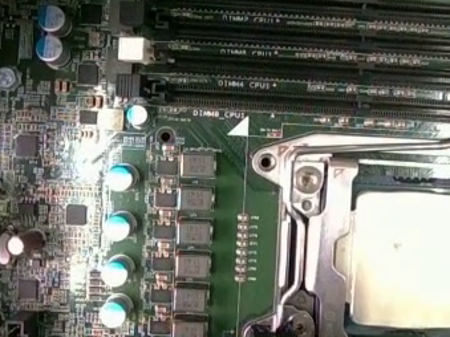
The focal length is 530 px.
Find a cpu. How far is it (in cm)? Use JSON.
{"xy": [413, 258], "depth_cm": 16.5}
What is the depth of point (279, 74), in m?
0.169
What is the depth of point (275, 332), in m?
0.160
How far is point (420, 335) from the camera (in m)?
0.169
